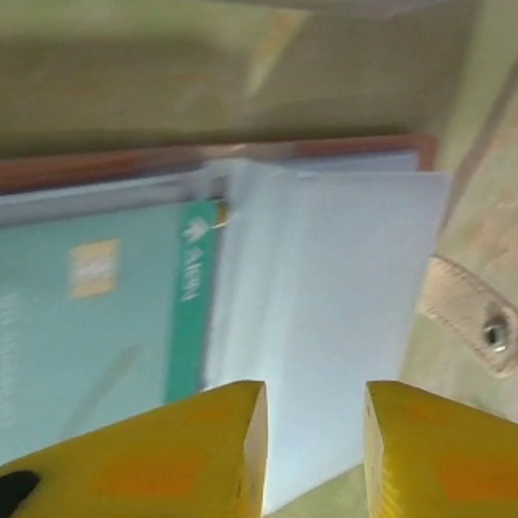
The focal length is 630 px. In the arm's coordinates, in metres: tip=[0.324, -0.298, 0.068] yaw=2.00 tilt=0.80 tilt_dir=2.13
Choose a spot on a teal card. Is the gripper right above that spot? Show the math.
Teal card: at (64, 327)
Spot straight below the gripper: (158, 263)
Gap right in the picture ≈ -0.020 m
Gap up in the picture ≈ -0.006 m
Picture right, in the arm's axes = (cos(yaw), sin(yaw)) = (cos(2.00), sin(2.00)) = (-0.416, 0.909)
Picture up, in the arm's axes = (-sin(yaw), cos(yaw)) = (-0.909, -0.416)
Move = gap right · picture right + gap up · picture up = -0.020 · (-0.416, 0.909) + (-0.006) · (-0.909, -0.416) = (0.014, -0.016) m
Target = tip + move = (0.324, -0.298) + (0.014, -0.016) = (0.338, -0.314) m
Length of the move = √(0.014² + (-0.016)²) = 0.021 m
Lined up (within 0.02 m)? 0.021 ≥ 0.02, so no
